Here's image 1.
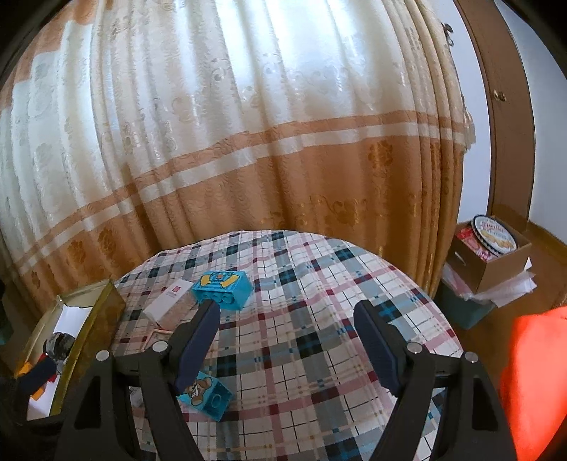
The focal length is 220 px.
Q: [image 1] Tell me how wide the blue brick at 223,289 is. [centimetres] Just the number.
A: 4.9
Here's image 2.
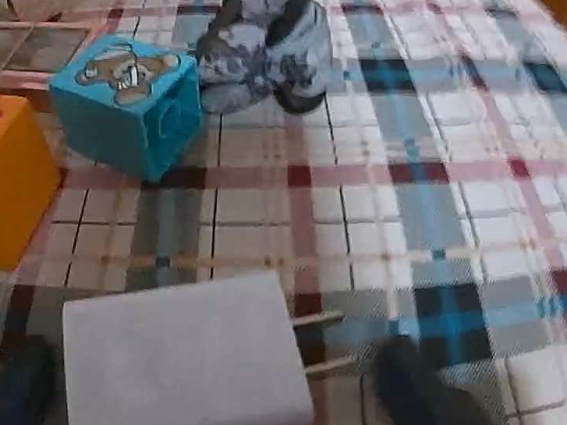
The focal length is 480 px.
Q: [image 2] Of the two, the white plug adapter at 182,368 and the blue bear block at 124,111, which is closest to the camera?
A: white plug adapter
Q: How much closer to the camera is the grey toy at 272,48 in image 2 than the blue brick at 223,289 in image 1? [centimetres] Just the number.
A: 8.6
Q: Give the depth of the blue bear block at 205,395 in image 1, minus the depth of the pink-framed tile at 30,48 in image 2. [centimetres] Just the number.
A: -5.5
